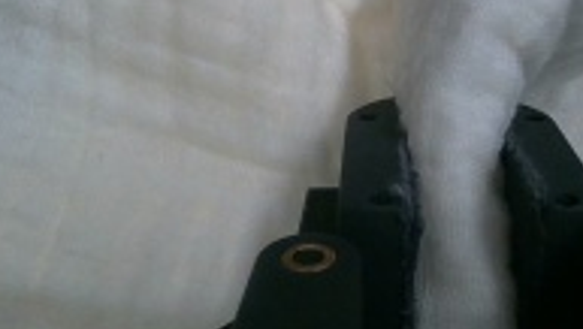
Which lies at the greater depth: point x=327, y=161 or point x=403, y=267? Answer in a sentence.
The farther one is point x=327, y=161.
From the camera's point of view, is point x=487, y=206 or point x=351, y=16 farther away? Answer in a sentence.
That would be point x=351, y=16.
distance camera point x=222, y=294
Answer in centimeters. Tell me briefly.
Roughly 11 centimeters.
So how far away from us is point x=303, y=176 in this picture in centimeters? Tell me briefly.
About 11 centimeters from the camera.
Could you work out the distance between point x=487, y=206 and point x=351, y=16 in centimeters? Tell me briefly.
~4 centimeters
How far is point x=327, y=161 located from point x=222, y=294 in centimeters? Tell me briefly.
Approximately 3 centimeters.
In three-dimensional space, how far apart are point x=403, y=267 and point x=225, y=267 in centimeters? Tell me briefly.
4 centimeters
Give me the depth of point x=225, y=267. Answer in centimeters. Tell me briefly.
Looks like 11 centimeters.
